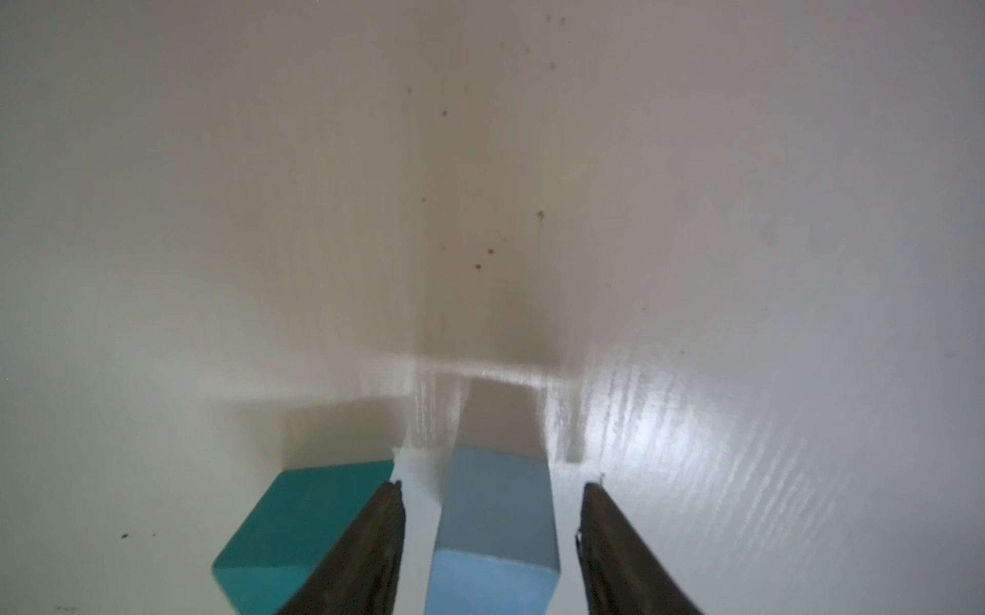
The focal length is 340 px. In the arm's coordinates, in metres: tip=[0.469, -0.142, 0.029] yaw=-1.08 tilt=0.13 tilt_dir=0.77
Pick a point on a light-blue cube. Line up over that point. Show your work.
Light-blue cube: at (495, 522)
Spot straight below the gripper: (491, 500)
Error right in the image ≈ 0.001 m
Error up in the image ≈ 0.006 m (as if seen from straight overhead; perspective puts the point's pixel below the landing spot)
Image right, in the arm's axes = (cos(yaw), sin(yaw)) = (cos(-1.08), sin(-1.08)) = (0.471, -0.882)
Image up, in the arm's axes = (-sin(yaw), cos(yaw)) = (0.882, 0.471)
Move = error right · image right + error up · image up = 0.001 · (0.471, -0.882) + 0.006 · (0.882, 0.471) = (0.006, 0.002) m
Target = tip + move = (0.469, -0.142) + (0.006, 0.002) = (0.475, -0.140) m
Length of the move = √(0.006² + 0.002²) = 0.006 m
Lined up already (within 0.02 m)? 0.006 < 0.02, so yes
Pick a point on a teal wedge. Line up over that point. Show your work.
Teal wedge: at (303, 522)
Spot straight below the gripper: (491, 500)
Error right in the image ≈ -0.052 m
Error up in the image ≈ -0.005 m
Image right, in the arm's axes = (cos(yaw), sin(yaw)) = (cos(-1.08), sin(-1.08)) = (0.471, -0.882)
Image up, in the arm's axes = (-sin(yaw), cos(yaw)) = (0.882, 0.471)
Move = error right · image right + error up · image up = -0.052 · (0.471, -0.882) + (-0.005) · (0.882, 0.471) = (-0.029, 0.044) m
Target = tip + move = (0.469, -0.142) + (-0.029, 0.044) = (0.440, -0.098) m
Length of the move = √((-0.029)² + 0.044²) = 0.053 m
Lined up already (within 0.02 m)? 0.053 ≥ 0.02, so no
